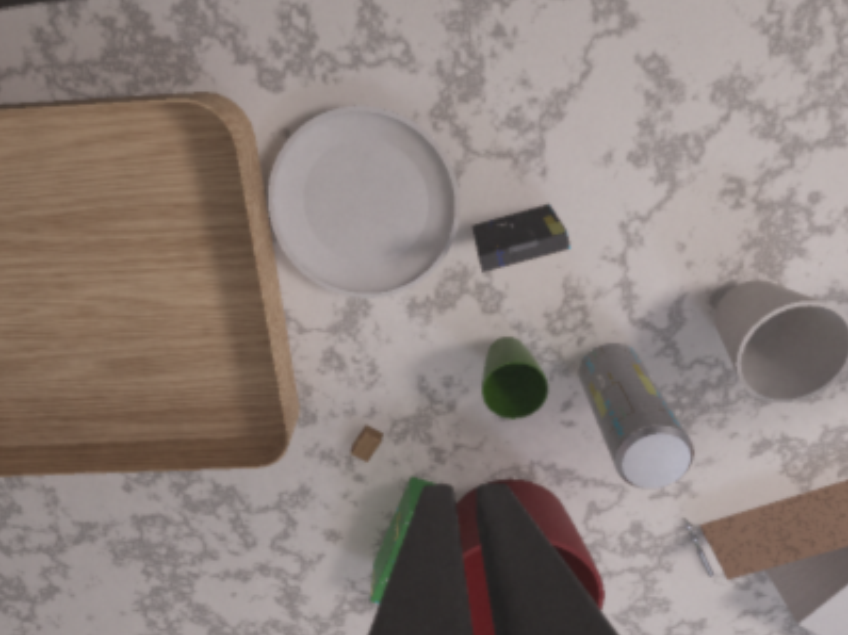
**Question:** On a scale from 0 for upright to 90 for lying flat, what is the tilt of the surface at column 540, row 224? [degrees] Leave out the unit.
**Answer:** 0

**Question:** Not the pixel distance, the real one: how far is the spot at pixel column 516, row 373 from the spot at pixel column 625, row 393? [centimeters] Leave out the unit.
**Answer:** 10.3

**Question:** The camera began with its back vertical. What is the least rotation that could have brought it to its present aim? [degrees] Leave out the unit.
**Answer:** 66

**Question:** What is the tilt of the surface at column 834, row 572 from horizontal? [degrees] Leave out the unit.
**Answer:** 90

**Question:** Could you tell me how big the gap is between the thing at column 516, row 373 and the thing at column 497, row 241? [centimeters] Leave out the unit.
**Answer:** 7.7

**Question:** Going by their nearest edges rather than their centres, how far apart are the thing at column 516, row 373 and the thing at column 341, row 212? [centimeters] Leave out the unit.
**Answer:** 7.9

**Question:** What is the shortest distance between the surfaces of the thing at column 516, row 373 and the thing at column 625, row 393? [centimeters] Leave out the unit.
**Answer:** 3.7

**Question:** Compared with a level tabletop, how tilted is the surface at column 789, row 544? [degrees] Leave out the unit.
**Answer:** 80

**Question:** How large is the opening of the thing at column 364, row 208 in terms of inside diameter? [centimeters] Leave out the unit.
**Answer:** 13.5

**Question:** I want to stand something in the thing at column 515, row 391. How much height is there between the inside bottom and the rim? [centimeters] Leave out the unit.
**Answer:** 5.9

